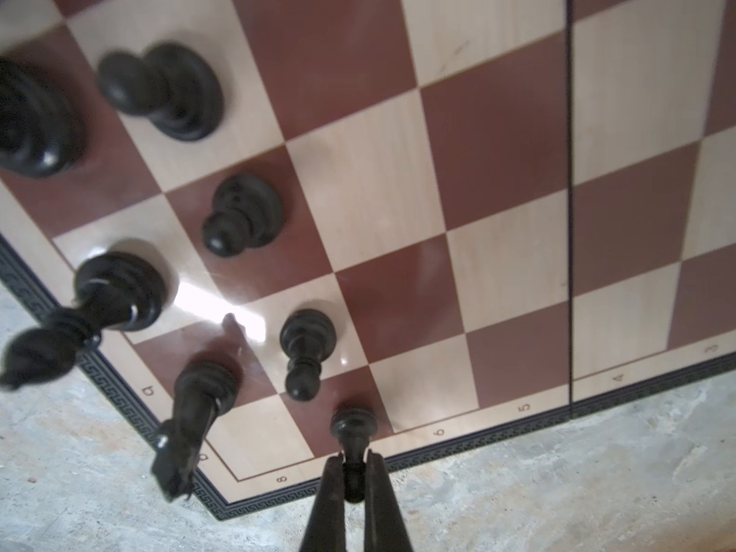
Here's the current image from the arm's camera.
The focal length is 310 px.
(1) I'd like the distance from the camera to the black pawn located at [353, 426]. (Unit: meters) Round it.
Solution: 0.10
(2) Let me check the distance from the point at [563, 227] to the black pawn located at [353, 426]. (Unit: meters) Round it.
Solution: 0.08
(3) Which object, the point at [108, 437] or the point at [581, 508], has more distance to the camera?
Solution: point at [581, 508]
(4) Work out whether the point at [695, 86] or the point at [198, 479] is the more distant one.
Solution: point at [198, 479]
(5) What depth would a depth sensor at the camera report for the point at [563, 227]? (Unit: meters) Round it.
Solution: 0.09
